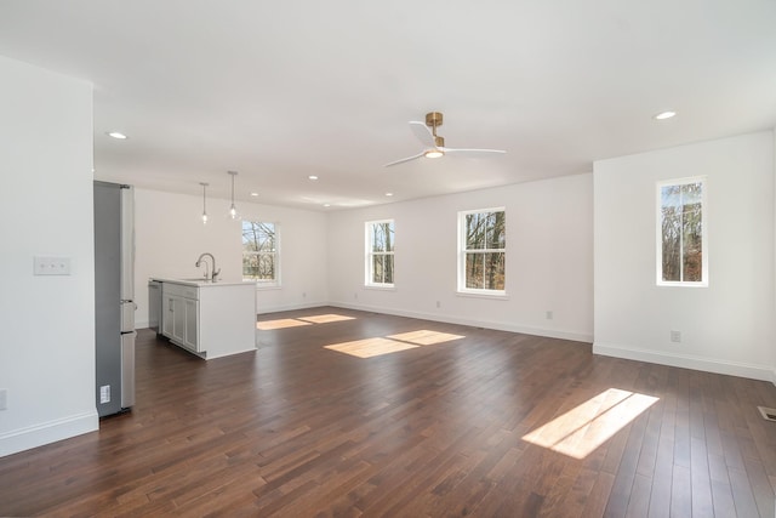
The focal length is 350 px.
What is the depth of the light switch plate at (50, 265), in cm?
235.4
